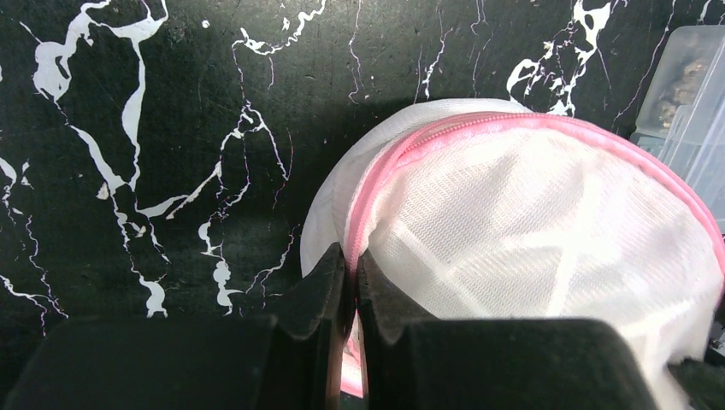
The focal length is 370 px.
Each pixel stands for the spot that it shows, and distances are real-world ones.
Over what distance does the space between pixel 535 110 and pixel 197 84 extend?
18.3 centimetres

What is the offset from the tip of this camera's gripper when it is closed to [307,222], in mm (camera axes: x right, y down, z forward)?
(-21, -11, 31)

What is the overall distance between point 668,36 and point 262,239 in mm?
276

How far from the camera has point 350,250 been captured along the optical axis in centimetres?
11.7

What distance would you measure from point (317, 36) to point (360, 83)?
2.9cm

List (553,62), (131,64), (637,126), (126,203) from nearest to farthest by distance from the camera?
1. (131,64)
2. (126,203)
3. (553,62)
4. (637,126)

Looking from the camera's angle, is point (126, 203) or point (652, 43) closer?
point (126, 203)

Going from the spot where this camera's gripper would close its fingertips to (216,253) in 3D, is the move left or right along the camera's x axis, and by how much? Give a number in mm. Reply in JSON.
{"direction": "left", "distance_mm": 68}

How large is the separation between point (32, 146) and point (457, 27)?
0.191 metres

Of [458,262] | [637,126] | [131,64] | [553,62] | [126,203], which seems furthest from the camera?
[637,126]

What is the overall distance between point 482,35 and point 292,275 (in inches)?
6.37

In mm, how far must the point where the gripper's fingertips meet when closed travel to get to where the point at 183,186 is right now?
83

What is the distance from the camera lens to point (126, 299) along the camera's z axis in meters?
0.181

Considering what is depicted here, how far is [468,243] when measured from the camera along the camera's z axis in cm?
11.6

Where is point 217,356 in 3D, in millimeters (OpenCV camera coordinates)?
(-12, 13, 32)

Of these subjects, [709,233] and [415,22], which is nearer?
[709,233]

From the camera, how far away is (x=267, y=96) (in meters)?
0.164

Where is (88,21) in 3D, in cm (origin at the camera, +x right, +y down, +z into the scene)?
(-9.7, -6.8, 13.2)

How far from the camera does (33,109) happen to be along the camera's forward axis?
137 mm

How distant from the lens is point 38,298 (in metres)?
0.167

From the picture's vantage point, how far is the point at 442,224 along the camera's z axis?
117 millimetres

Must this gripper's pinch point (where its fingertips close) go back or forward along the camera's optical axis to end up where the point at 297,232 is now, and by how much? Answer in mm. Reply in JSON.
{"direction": "forward", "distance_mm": 48}

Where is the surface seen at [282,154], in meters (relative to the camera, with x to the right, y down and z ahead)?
(-0.035, -0.026, 0.177)

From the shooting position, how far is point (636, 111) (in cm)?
24.6

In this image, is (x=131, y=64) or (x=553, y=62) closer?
(x=131, y=64)

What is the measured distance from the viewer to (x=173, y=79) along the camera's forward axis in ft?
0.488

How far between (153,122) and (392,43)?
112 mm
